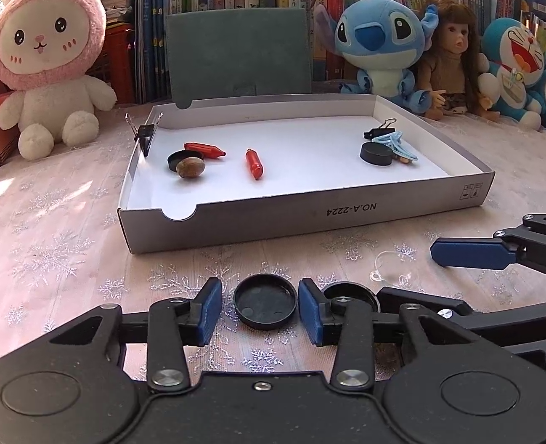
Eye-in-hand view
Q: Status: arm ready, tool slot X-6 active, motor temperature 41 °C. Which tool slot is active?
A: Slot X-6
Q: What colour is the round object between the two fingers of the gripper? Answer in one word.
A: Black
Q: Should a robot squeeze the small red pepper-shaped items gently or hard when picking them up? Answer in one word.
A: Gently
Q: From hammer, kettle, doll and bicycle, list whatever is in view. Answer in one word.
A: Doll
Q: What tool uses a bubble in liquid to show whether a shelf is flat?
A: A spirit level
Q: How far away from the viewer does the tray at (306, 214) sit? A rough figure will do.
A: 20 centimeters.
